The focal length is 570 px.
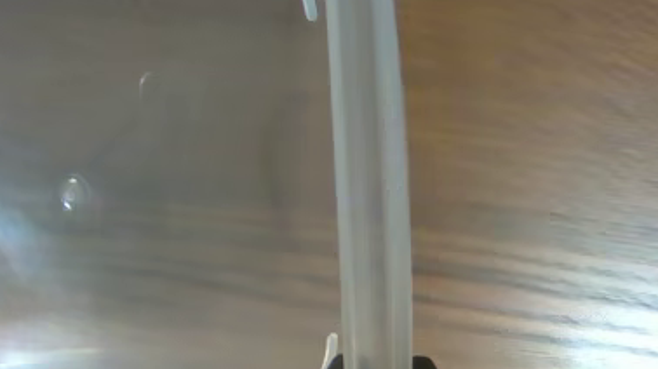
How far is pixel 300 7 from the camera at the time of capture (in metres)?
0.171

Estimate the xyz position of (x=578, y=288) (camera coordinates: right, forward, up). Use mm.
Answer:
(89, 194, -37)

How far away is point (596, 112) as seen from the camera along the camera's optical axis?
17.5 cm

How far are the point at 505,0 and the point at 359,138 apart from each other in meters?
0.062

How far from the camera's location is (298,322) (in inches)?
8.23

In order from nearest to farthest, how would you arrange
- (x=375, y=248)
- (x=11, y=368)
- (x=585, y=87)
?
(x=585, y=87), (x=375, y=248), (x=11, y=368)

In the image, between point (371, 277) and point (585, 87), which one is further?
point (371, 277)

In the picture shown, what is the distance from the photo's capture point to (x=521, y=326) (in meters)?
0.201

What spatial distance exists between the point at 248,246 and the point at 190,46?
0.229 feet

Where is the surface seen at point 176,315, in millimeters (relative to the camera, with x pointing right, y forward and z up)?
(-55, 212, -48)

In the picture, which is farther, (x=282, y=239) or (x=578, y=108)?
(x=282, y=239)

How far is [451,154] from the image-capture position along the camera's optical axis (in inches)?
7.23

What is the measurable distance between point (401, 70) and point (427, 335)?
0.097 m

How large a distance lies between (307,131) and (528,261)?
0.089m

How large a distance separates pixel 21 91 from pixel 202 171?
62mm

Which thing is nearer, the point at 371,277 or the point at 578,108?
the point at 578,108

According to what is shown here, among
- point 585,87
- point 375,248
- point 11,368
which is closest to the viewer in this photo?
point 585,87

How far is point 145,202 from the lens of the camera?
198mm

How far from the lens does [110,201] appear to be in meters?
0.199

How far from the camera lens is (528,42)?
0.170 m

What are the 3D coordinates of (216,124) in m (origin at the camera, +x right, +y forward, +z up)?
(-0.036, 0.187, 0.020)

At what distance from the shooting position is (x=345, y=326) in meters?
0.209

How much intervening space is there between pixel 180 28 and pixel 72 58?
36 millimetres
